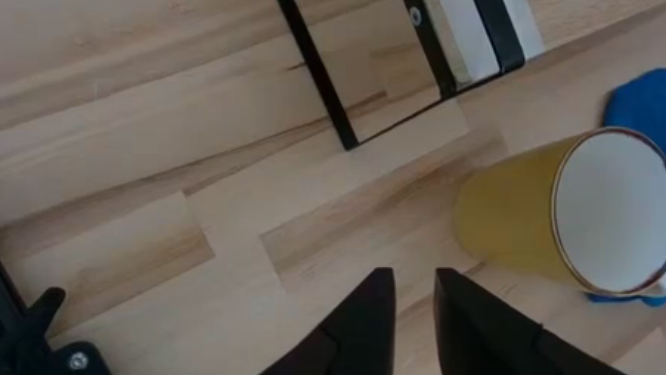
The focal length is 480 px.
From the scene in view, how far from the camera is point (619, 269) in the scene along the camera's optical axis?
0.801 feet

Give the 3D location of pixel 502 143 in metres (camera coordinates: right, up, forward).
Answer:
(0.135, 0.035, 0.371)

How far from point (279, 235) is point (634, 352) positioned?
33.2cm

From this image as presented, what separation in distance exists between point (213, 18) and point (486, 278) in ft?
0.88

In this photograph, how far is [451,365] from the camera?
0.285 feet

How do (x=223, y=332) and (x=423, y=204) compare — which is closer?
(x=223, y=332)

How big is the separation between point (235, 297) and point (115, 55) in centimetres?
16.4

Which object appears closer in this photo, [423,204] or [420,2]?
[420,2]

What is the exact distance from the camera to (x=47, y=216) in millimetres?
284

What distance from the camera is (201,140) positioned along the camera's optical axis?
31.0cm

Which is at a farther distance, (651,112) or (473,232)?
(651,112)

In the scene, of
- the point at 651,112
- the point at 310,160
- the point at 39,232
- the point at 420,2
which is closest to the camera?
the point at 420,2

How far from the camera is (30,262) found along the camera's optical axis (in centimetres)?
28.0

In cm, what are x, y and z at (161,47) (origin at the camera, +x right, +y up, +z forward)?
(-10.5, 8.6, 30.8)

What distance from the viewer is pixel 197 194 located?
12.08 inches

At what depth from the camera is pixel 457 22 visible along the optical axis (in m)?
0.18

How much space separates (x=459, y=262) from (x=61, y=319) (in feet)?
0.86

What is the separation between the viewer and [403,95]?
0.35 m

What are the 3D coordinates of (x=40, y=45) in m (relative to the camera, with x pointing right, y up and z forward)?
(-0.167, 0.081, 0.291)

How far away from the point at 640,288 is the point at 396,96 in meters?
0.20

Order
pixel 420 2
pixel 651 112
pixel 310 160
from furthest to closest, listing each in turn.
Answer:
pixel 651 112 > pixel 310 160 > pixel 420 2

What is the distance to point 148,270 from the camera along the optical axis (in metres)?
0.30

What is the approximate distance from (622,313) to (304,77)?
0.34 m
